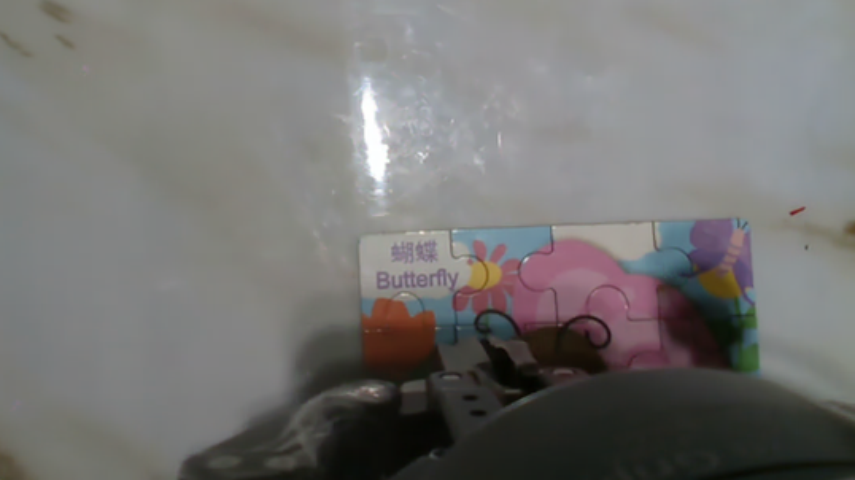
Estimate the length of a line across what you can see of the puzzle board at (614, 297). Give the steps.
Actual size: about 12.0 cm
Opposite edges: (363, 299), (754, 296)
Apparent size = sqrt((754 - 363)^2 + (299 - 296)^2) = 391 px
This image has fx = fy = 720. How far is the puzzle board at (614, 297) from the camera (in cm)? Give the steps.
Depth = focal length * actual size / apparent size = 720 * 12.0 / 391 = 22.1 cm
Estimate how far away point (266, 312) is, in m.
0.226
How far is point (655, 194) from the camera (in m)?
0.226
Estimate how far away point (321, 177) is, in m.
0.228
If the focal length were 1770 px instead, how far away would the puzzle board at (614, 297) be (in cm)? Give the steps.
Depth = focal length * actual size / apparent size = 1770 * 12.0 / 391 = 54.3 cm
